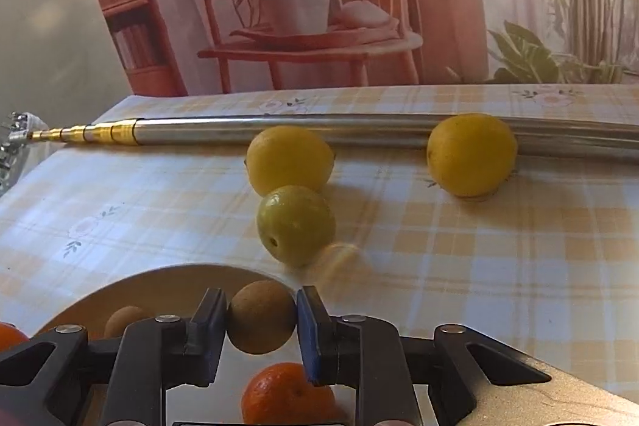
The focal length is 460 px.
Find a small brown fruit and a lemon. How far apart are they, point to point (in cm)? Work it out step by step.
Small brown fruit: pixel (263, 309), depth ≈ 12.9 cm
Lemon: pixel (473, 149), depth ≈ 25.7 cm
Difference across the image ≈ 14.1 cm
Depth difference = 25.7 − 12.9 = 12.8 cm
Total distance = √(difference across the image² + depth difference²) = √(14.1² + 12.8²) = 19.0 cm
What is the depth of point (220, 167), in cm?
40.8
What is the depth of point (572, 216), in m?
0.238
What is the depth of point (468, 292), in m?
0.222
